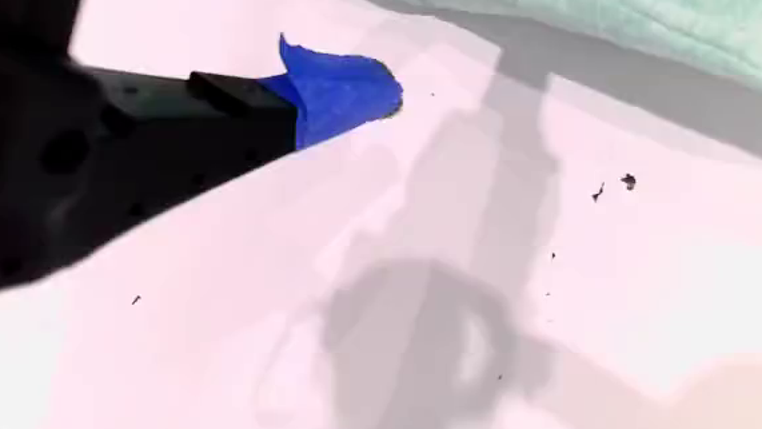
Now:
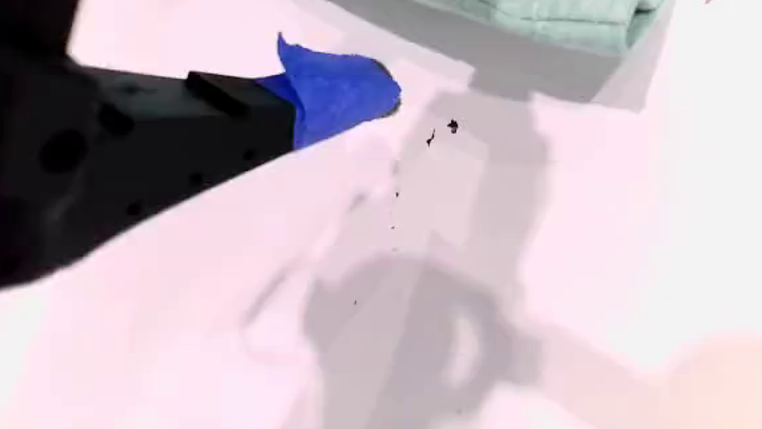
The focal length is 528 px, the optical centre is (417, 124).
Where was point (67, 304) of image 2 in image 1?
[148, 352]
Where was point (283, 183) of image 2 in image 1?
[405, 243]
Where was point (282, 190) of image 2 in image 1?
[404, 250]
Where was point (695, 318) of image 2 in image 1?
out of view
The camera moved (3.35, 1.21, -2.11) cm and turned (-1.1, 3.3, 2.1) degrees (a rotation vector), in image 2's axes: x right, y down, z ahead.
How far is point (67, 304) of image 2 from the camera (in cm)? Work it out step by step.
In image 1: (148, 352)
Lens distortion: small
With the camera's turn undone = (148, 352) rotated by (1.1, -3.3, -2.1) degrees = (120, 357)
Disparity in x = 120 - 67 = 53 px
Pixels from centre = 120 - 417 = -297 px
Depth = (focal length * move right - pixels from centre * move ahead) / disparity = (528 * 3.35 - (-297) * (-2.11)) / 53 = (1768.8 - 626.67) / 53 = 1142.13 / 53 = 21.5 cm
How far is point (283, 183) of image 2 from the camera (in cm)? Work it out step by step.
In image 1: (405, 243)
Lens distortion: small
With the camera's turn undone = (405, 243) rotated by (1.1, -3.3, -2.1) degrees = (379, 234)
Disparity in x = 379 - 283 = 96 px
Pixels from centre = 379 - 417 = -38 px
Depth = (focal length * move right - pixels from centre * move ahead) / disparity = (528 * 3.35 - (-38) * (-2.11)) / 96 = (1768.8 - 80.18) / 96 = 1688.62 / 96 = 17.6 cm
